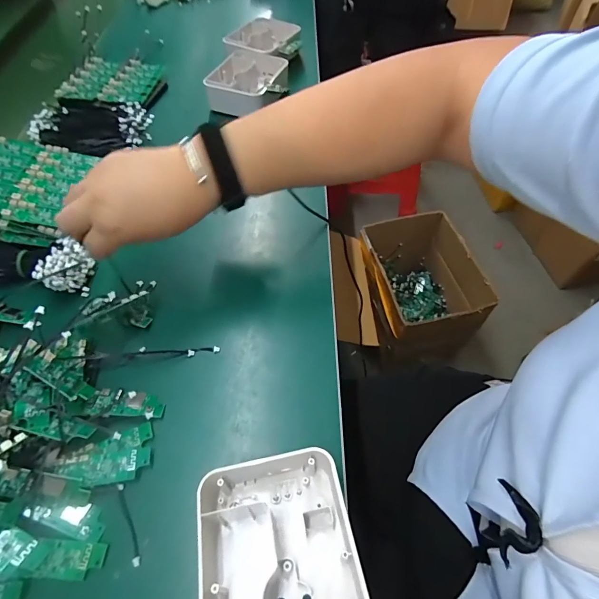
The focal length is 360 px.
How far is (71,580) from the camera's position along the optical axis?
0.820ft

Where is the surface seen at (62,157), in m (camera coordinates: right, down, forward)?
(-0.288, -0.174, 0.433)

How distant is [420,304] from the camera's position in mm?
1054

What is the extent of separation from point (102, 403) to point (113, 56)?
915 mm

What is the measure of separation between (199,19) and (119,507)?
1.01m

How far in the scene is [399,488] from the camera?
446 millimetres

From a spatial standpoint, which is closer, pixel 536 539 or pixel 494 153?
pixel 536 539

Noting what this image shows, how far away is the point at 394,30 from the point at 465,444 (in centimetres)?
106.0

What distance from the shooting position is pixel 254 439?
12.04 inches

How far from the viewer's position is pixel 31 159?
0.42 m

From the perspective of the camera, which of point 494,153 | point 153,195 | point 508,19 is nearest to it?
point 494,153

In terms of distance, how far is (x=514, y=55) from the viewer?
236 millimetres

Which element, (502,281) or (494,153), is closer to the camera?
(494,153)

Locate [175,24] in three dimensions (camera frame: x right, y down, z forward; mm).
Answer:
(-290, -640, 828)

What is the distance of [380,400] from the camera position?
537 millimetres

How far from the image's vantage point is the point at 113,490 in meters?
0.28

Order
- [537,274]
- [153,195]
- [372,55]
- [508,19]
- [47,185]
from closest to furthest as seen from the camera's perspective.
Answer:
[153,195] → [47,185] → [372,55] → [537,274] → [508,19]

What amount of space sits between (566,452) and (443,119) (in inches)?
9.90

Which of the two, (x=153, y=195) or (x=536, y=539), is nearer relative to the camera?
(x=536, y=539)

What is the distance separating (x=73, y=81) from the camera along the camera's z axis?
0.58 m

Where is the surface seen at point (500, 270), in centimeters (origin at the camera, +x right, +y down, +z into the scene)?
(70.1, -10.2, 124.1)

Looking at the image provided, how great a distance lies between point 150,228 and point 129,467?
19.3cm

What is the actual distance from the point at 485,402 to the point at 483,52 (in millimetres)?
345
